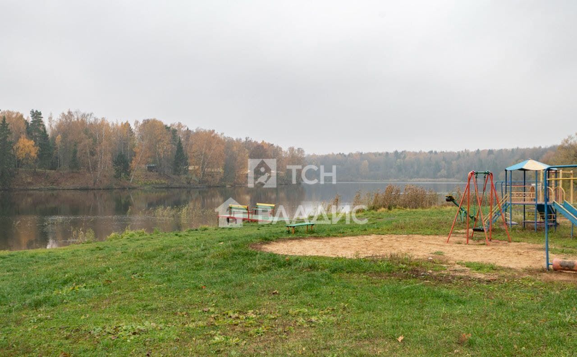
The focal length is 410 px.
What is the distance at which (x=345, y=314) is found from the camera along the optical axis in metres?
5.80

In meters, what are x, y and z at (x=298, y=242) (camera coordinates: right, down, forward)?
(0.32, 2.00, 12.77)

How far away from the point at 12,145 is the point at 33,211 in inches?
1480

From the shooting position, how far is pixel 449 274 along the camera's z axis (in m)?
8.09

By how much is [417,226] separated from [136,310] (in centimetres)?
1258

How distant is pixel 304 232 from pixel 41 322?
9.95 metres

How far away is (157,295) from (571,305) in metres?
6.40

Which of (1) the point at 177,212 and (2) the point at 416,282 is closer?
(2) the point at 416,282

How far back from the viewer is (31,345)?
490 centimetres

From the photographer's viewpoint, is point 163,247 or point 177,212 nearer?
point 163,247

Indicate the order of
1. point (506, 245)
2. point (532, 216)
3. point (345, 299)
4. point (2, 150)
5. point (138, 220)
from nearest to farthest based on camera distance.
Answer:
1. point (345, 299)
2. point (506, 245)
3. point (532, 216)
4. point (138, 220)
5. point (2, 150)

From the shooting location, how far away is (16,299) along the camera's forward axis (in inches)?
289

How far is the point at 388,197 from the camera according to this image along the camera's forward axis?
26.7 metres

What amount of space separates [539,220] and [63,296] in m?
16.1

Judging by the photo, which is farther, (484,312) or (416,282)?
(416,282)

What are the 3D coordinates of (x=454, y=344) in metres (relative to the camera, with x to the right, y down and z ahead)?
(1.84, 1.84, 4.52)

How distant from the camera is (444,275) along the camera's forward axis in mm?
7984

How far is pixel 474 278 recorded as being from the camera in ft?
25.2

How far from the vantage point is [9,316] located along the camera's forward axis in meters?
6.32

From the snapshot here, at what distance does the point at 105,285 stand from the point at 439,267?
686cm

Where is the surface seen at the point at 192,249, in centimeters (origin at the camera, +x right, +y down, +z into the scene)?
(-261, 194, 1108)

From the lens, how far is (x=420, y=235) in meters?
14.2

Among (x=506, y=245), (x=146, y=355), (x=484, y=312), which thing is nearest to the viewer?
(x=146, y=355)
